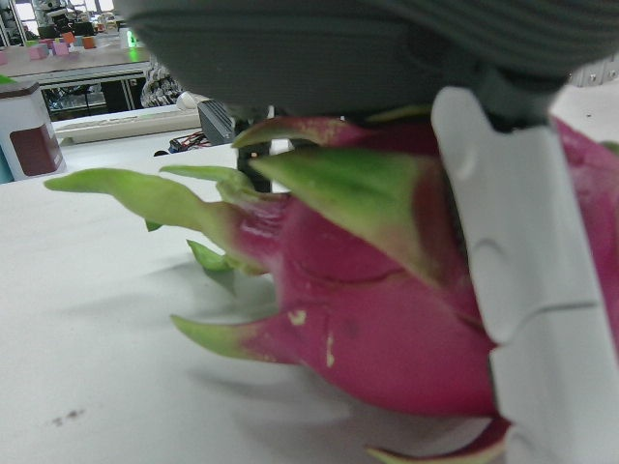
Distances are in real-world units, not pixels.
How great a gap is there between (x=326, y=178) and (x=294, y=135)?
2.0cm

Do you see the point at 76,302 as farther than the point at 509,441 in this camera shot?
Yes

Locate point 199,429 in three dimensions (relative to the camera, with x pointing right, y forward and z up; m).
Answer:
(-0.040, 0.161, -0.072)

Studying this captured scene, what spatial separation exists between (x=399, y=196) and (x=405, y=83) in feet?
0.070

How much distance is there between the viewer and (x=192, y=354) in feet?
0.643

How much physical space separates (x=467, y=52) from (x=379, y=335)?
69 mm

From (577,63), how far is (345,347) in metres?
0.081

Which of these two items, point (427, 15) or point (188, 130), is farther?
point (188, 130)

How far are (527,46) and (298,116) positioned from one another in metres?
0.046

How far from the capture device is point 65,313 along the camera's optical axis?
0.751ft

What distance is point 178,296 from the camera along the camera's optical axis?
23.5 centimetres

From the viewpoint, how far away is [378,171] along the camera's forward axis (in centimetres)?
9.1

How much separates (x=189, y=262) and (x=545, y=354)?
0.224 m

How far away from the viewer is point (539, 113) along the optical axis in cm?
7.0

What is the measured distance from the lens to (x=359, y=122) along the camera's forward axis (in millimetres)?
97

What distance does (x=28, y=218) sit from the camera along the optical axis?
0.339 m

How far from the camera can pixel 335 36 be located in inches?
2.90

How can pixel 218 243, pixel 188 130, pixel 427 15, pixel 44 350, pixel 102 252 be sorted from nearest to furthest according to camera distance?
pixel 427 15 < pixel 218 243 < pixel 44 350 < pixel 102 252 < pixel 188 130

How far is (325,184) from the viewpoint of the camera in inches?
3.66

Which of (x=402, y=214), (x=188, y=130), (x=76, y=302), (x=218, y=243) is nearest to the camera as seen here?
(x=402, y=214)

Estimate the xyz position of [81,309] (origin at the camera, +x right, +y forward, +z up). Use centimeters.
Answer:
(-11.9, 23.1, -4.1)

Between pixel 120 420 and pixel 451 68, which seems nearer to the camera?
pixel 451 68

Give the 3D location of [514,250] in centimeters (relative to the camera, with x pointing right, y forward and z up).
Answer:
(3.1, 6.9, -0.3)
